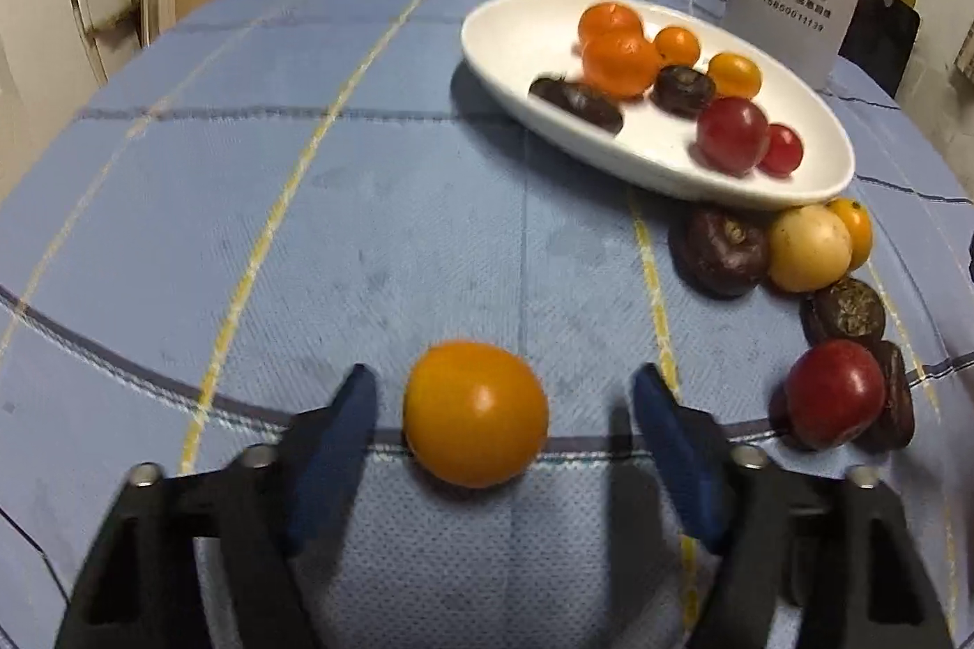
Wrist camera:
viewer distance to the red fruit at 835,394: 10.0 centimetres.
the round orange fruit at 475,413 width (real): 3.7 centimetres.
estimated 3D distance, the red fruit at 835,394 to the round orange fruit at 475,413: 11.1 centimetres.
